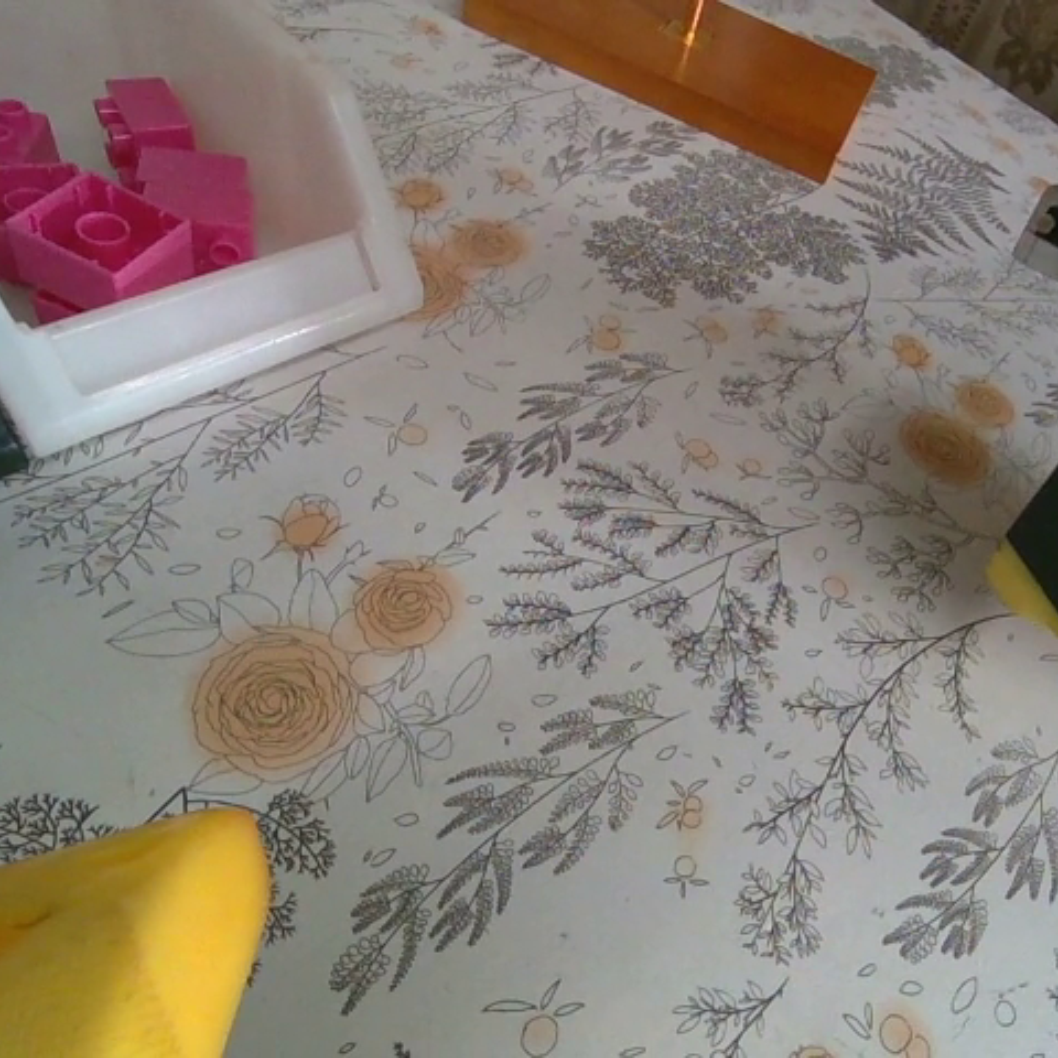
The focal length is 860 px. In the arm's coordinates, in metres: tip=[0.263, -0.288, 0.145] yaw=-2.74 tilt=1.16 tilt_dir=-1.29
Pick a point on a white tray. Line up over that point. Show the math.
White tray: at (270, 298)
Spot straight below the gripper: (525, 1044)
Offset right in the picture: about -0.096 m
Offset up in the picture: about 0.176 m
Picture right, in the arm's axes = (cos(yaw), sin(yaw)) = (cos(-2.74), sin(-2.74)) = (-0.920, -0.391)
Picture up, in the arm's axes = (-sin(yaw), cos(yaw)) = (0.391, -0.920)
Move = offset right * picture right + offset up * picture up = -0.096 * (-0.920, -0.391) + 0.176 * (0.391, -0.920) = (0.157, -0.124) m
New position = tip + move = (0.263, -0.288) + (0.157, -0.124) = (0.420, -0.412) m
Distance to move = sqrt(0.157^2 + (-0.124)^2) = 0.200 m
Already lined up (within 0.02 m)? 0.200 >= 0.02, so no
